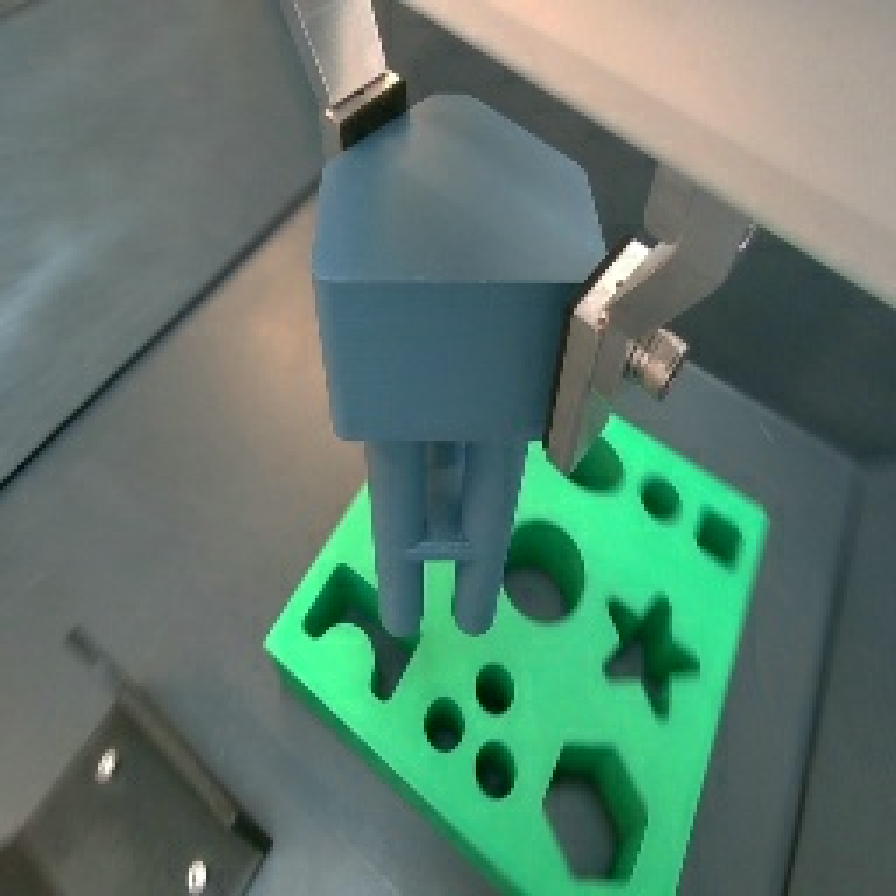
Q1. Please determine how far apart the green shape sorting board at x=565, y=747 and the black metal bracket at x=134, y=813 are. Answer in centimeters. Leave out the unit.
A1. 24

